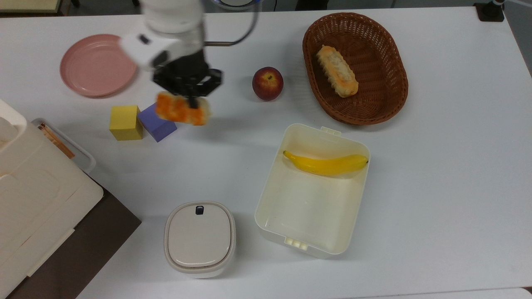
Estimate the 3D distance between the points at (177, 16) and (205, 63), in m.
0.14
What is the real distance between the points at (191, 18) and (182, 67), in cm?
9.7
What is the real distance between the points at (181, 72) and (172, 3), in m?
0.14
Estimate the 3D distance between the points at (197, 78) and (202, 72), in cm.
1.9
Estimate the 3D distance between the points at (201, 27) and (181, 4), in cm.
6.8
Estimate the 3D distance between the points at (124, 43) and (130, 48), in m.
0.02
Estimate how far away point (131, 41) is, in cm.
53.8
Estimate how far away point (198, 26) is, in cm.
54.4
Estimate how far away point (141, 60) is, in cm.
52.8
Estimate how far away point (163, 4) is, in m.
0.48
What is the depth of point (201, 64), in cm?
62.4
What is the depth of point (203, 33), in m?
0.57
